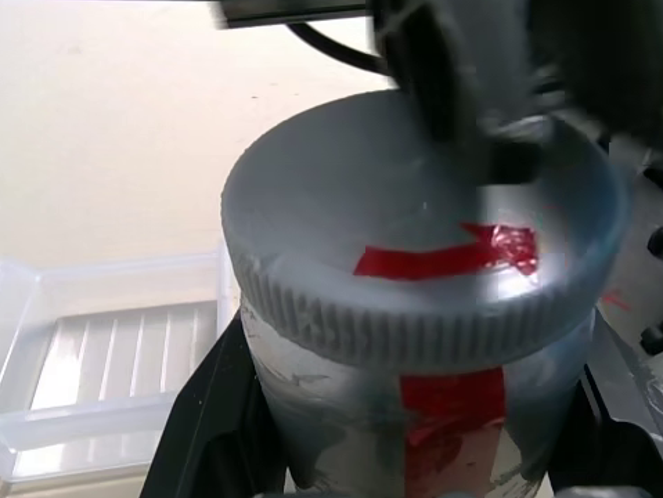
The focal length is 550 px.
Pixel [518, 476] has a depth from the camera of 9.2 cm.
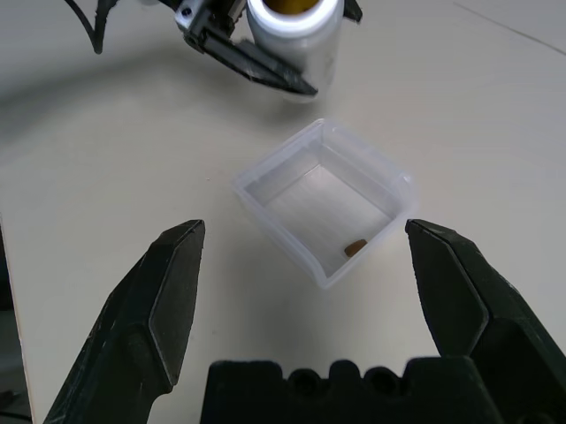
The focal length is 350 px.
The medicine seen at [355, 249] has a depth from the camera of 26.4 cm.
